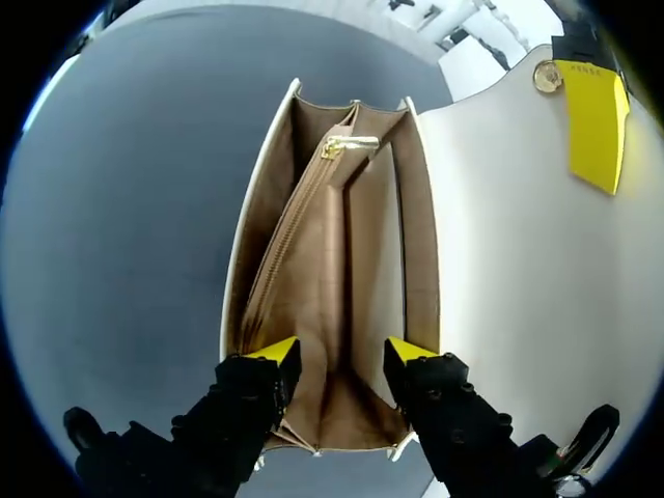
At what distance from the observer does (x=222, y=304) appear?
0.159 m

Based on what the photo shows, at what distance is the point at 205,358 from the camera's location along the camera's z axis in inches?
5.69

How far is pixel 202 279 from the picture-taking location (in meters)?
0.152

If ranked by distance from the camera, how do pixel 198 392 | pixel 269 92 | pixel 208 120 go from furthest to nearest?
pixel 269 92 > pixel 208 120 > pixel 198 392

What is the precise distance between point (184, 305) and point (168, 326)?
2.5 centimetres

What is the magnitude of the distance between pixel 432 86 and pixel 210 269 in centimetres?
49.9

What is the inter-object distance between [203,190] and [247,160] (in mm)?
49

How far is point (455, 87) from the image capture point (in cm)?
33.9

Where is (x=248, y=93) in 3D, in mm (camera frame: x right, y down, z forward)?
(-105, -182, 177)

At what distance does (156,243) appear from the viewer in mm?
135

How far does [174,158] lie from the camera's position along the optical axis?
0.471 ft

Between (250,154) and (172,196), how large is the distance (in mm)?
83

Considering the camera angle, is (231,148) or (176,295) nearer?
(176,295)

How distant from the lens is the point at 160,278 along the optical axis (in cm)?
13.5

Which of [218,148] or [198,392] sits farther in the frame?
[218,148]

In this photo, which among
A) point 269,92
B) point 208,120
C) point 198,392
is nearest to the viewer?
point 198,392

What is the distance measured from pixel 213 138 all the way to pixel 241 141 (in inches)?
1.17

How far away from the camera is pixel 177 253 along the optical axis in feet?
0.472

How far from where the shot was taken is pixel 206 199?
158 millimetres

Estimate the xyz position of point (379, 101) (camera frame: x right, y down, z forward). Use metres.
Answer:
(0.051, -0.223, 0.253)

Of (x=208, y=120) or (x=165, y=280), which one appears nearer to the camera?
(x=165, y=280)

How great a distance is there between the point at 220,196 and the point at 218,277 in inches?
2.72

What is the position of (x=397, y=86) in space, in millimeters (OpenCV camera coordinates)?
(91, -285, 277)
